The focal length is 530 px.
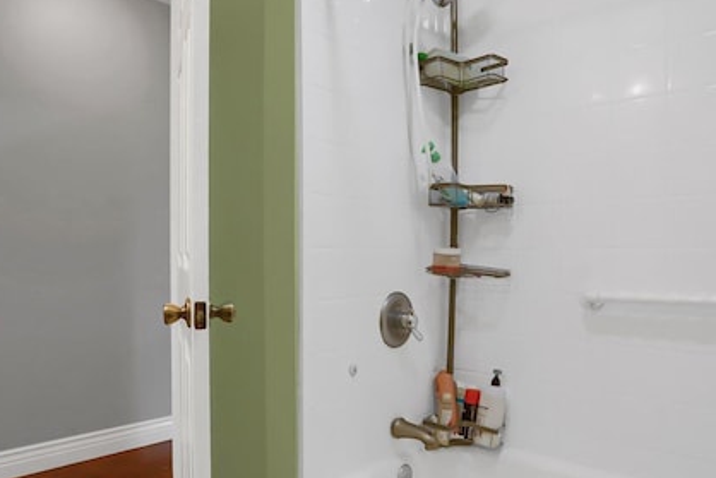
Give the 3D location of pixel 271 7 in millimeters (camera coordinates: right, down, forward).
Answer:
(-276, -726, 1642)

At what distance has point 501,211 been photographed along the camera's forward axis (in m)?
2.00

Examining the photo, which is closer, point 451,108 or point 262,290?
point 262,290

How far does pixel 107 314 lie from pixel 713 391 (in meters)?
2.61

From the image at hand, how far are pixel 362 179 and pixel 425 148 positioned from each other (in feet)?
0.91

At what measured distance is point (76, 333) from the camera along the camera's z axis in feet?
8.53

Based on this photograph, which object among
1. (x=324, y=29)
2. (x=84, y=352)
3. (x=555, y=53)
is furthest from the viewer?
(x=84, y=352)

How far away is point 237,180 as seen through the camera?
1.86 m

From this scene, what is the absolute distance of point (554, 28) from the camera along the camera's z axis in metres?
1.89

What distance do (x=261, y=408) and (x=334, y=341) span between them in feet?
1.32

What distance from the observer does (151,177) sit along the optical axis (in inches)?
115

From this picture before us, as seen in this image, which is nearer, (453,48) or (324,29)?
(324,29)

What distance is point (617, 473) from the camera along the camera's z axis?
1.73 meters

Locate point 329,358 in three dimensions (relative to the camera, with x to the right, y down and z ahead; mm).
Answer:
(-91, 365, 1599)

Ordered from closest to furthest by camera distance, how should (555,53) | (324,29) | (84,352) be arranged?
(324,29) → (555,53) → (84,352)

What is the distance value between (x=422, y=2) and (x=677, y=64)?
83 cm

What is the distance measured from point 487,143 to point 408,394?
3.19 feet

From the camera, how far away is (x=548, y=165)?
1.90 m

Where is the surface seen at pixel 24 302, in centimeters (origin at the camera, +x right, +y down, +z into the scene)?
(-164, 31, 243)

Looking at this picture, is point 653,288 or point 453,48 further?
point 453,48

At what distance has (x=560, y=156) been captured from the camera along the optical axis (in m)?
1.88

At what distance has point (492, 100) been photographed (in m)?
2.02

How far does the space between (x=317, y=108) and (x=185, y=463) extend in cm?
111
